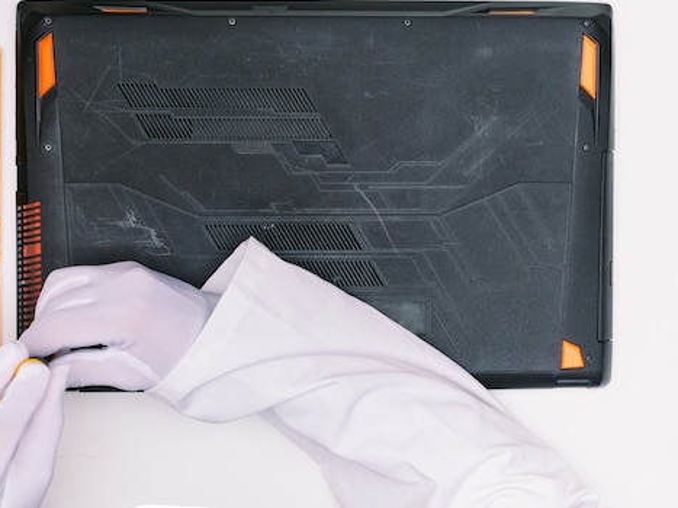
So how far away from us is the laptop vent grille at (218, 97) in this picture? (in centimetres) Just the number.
85.9

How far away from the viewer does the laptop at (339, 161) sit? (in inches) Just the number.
33.9

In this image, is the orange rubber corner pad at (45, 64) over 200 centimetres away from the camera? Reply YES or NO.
NO

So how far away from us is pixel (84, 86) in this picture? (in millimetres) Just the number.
857

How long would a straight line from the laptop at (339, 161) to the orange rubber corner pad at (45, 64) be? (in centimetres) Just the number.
20.6

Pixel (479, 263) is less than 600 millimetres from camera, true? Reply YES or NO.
NO

